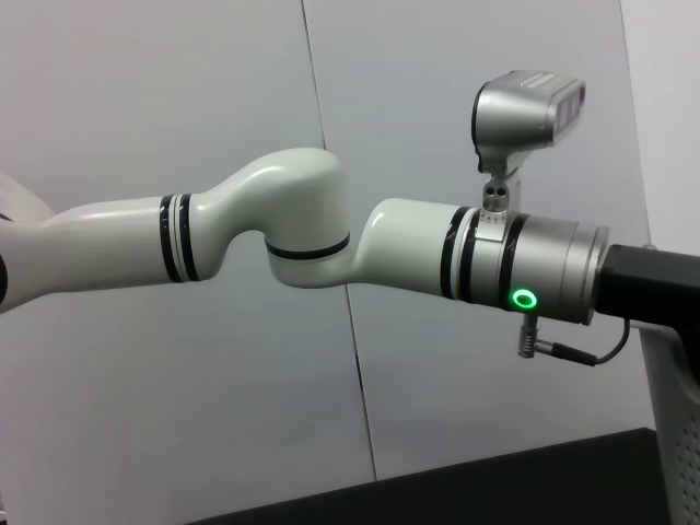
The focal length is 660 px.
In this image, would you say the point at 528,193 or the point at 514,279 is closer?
the point at 514,279

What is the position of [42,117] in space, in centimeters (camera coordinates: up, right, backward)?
(15.6, -33.5, -71.1)

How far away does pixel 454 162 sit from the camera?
0.781 metres

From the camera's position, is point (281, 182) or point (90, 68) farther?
point (90, 68)

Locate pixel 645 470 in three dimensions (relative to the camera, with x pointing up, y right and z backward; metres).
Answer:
(-0.229, 0.320, -0.742)

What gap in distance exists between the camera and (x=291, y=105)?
2.468ft

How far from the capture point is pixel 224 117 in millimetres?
741

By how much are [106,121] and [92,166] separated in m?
0.051

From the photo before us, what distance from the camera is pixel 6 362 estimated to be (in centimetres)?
70.6

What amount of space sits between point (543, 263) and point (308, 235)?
0.479 feet

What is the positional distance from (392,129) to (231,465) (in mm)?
422

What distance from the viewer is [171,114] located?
732 millimetres

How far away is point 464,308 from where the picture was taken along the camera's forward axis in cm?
77.8

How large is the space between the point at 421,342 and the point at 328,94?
12.04 inches

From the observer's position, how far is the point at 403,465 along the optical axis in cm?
76.6

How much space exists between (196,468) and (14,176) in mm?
369

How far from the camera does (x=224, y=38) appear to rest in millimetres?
741

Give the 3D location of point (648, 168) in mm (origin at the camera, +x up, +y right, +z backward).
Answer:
(114, 348, -800)

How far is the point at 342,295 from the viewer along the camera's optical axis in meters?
0.758

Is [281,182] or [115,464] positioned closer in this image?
[281,182]

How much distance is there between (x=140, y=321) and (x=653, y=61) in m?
0.648
